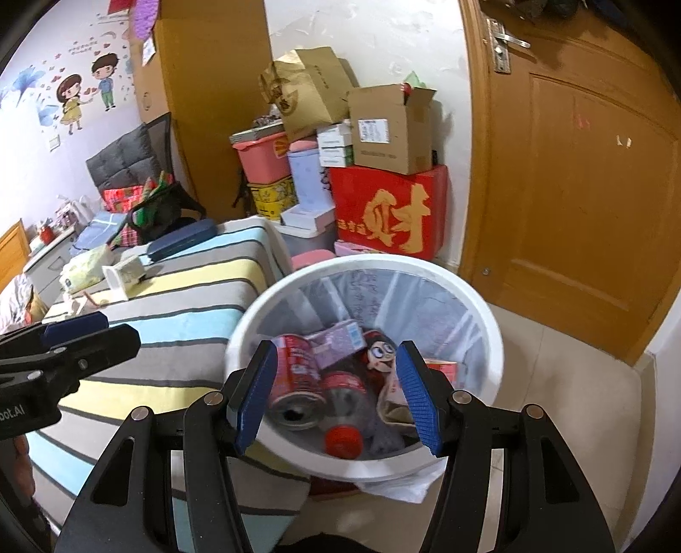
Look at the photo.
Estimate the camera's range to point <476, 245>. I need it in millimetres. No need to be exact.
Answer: 817
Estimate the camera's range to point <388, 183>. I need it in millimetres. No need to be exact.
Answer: 771
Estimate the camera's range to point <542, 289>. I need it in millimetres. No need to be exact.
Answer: 703
